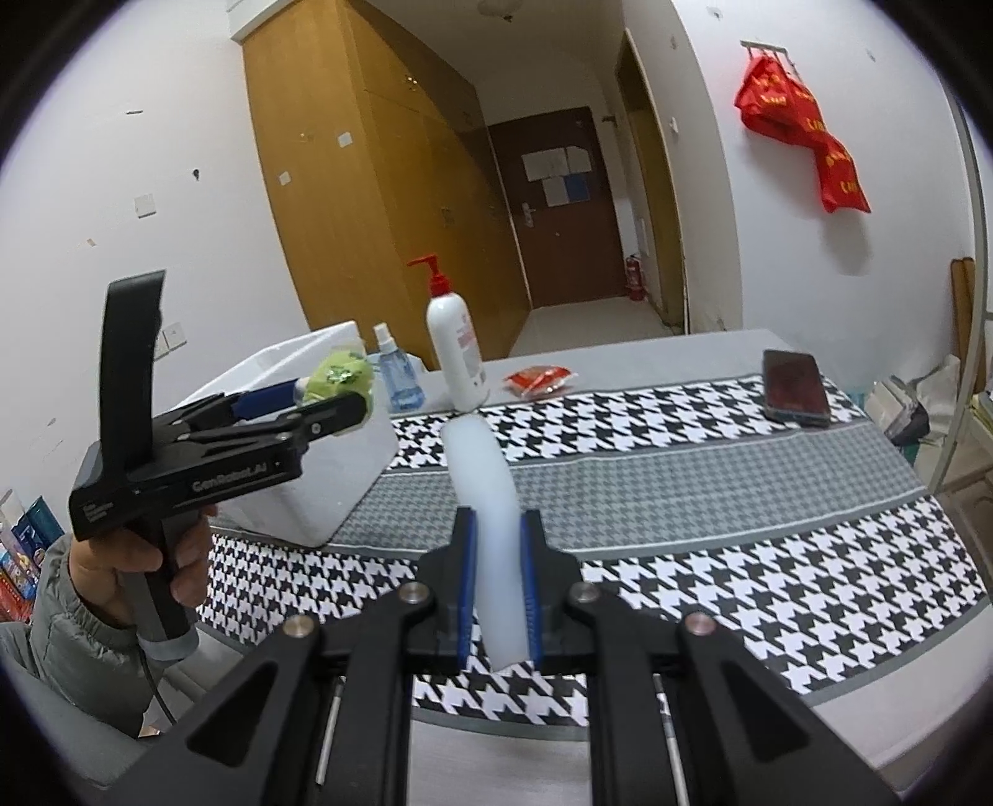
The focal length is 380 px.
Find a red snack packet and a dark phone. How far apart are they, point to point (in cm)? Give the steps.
Red snack packet: pixel (535, 382), depth ≈ 45.7 cm
Dark phone: pixel (791, 376), depth ≈ 33.9 cm
Difference in the image plane ≈ 29.2 cm
Depth difference = 45.7 - 33.9 = 11.8 cm
Distance = √(difference in the image plane² + depth difference²) = √(29.2² + 11.8²) = 31.5 cm
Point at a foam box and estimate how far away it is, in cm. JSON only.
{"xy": [305, 510], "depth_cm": 29.6}
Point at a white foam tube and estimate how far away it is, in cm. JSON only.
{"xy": [477, 465], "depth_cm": 13.9}
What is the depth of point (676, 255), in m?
2.35
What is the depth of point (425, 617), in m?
0.07
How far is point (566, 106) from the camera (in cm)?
271.1
